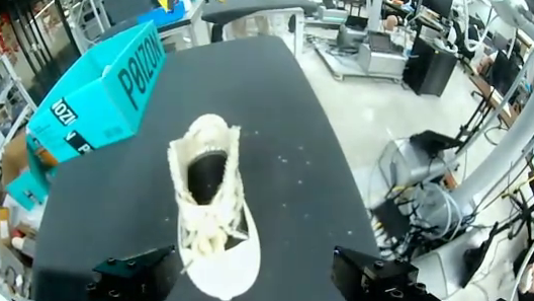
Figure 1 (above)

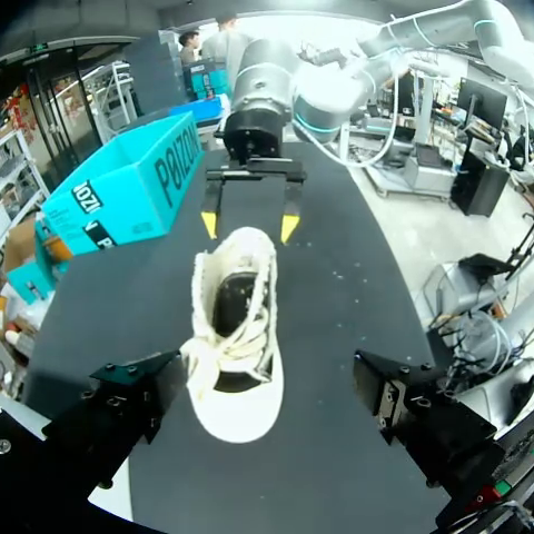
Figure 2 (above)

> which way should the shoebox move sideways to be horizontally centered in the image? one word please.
right
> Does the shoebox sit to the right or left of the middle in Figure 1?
left
